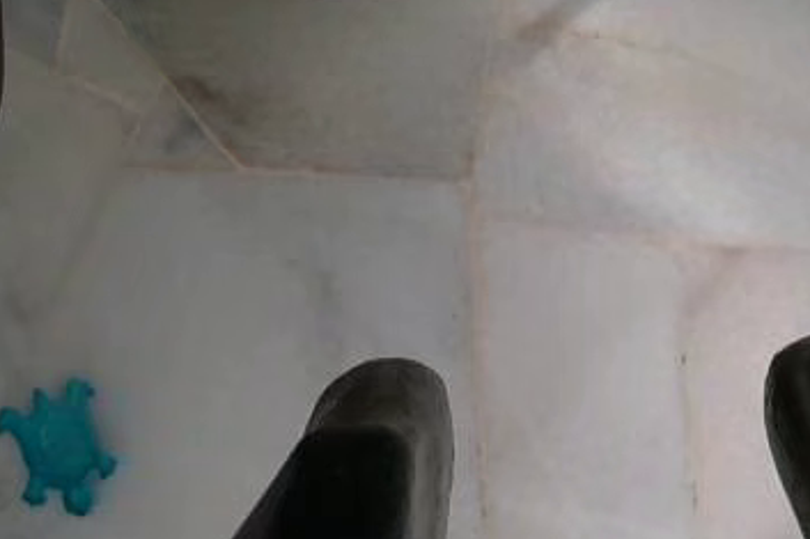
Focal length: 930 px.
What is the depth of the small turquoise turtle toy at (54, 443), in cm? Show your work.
Real size ≈ 9.2 cm
Edge pixels: (37, 390), (77, 514)
Size in pixels = √((77 − 37)² + (514 − 390)²) = 130 px
Distance = focal length × real size / size in pixels = 930 × 9.2 / 130 = 65.8 cm
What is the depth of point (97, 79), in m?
0.689
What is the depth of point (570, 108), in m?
0.689
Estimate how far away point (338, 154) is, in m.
0.681
